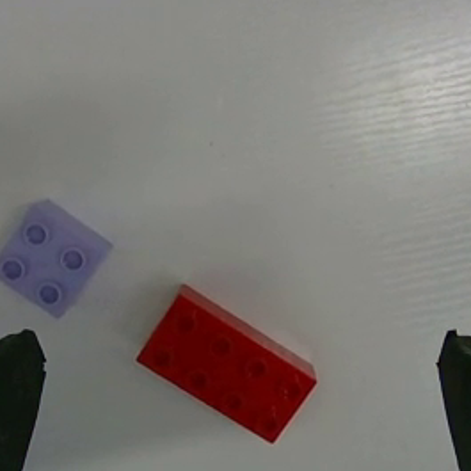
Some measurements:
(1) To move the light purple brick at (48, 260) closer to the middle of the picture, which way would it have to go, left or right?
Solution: Right
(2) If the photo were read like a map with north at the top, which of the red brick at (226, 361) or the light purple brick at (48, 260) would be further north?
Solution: The light purple brick
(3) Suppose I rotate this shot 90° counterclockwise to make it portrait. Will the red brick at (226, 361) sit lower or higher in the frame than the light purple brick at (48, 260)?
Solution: Higher
